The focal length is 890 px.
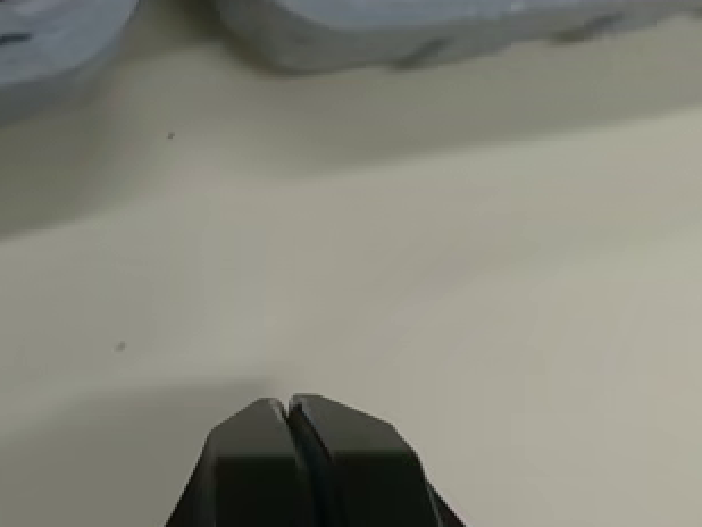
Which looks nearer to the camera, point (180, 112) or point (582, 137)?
point (180, 112)

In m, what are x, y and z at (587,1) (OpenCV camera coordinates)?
(0.027, -0.030, 0.112)

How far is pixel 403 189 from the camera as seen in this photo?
0.12m

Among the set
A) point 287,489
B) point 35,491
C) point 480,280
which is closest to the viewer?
point 287,489

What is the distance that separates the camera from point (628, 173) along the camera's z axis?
136 millimetres

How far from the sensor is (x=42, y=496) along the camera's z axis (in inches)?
3.86

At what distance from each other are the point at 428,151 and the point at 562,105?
23mm

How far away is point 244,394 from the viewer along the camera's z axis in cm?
10.9

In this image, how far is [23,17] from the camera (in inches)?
3.37

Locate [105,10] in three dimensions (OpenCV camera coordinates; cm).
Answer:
(-2.5, -2.5, 8.9)

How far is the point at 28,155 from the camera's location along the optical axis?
0.346ft

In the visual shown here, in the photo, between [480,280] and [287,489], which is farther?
[480,280]

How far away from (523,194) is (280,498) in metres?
0.07

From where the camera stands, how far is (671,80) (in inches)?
5.59

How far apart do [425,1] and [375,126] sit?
23 mm

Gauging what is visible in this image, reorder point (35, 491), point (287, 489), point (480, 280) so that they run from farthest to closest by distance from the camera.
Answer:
1. point (480, 280)
2. point (35, 491)
3. point (287, 489)

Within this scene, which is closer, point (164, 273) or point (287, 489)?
point (287, 489)

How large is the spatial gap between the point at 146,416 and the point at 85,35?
0.04 m

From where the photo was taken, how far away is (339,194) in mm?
119

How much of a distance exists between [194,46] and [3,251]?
0.118ft

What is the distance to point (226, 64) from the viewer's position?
11.6 centimetres

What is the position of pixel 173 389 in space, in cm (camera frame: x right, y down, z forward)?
(-2.2, 1.5, 10.6)

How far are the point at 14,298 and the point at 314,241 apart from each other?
0.04m
